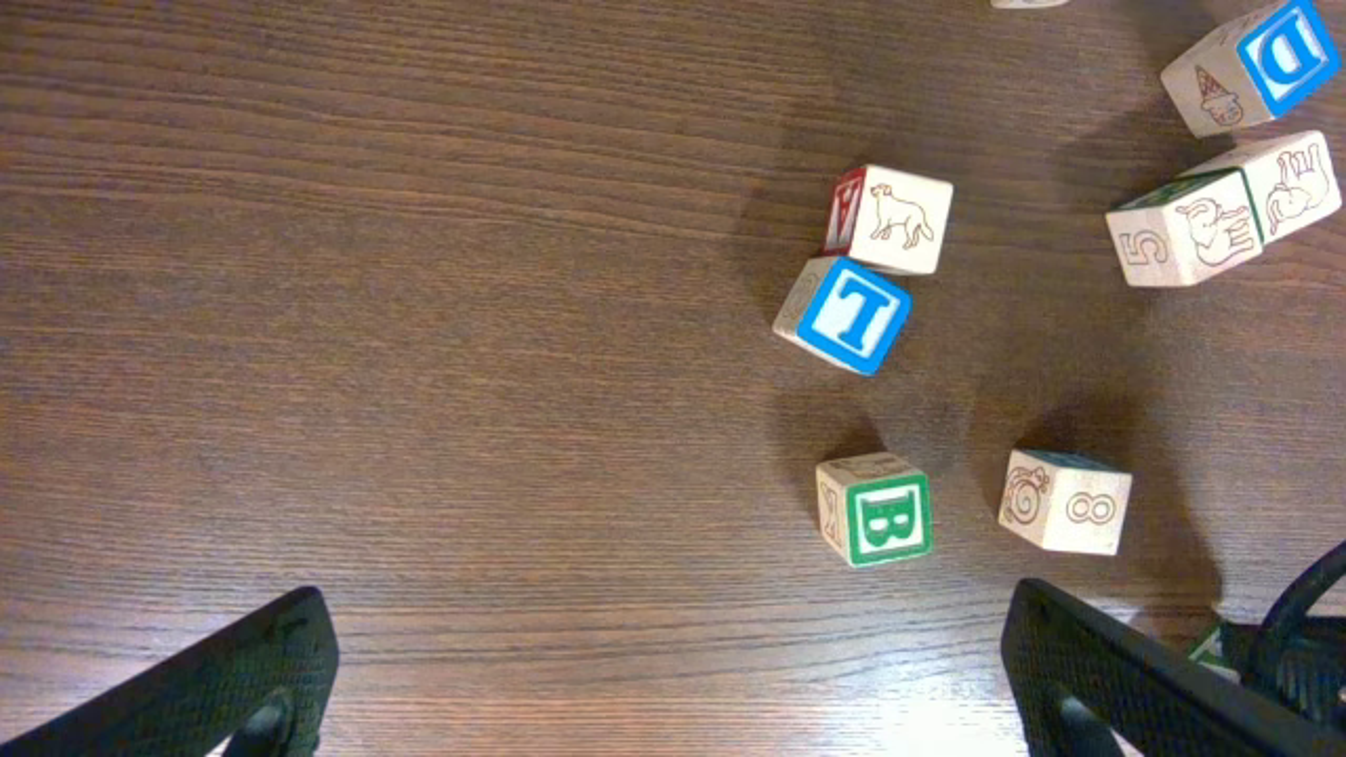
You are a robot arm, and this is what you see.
| the green-lettered block at (875, 524) span across | 4 centimeters |
| the green-lettered block at (875, 524) observed depth | 23 centimeters |
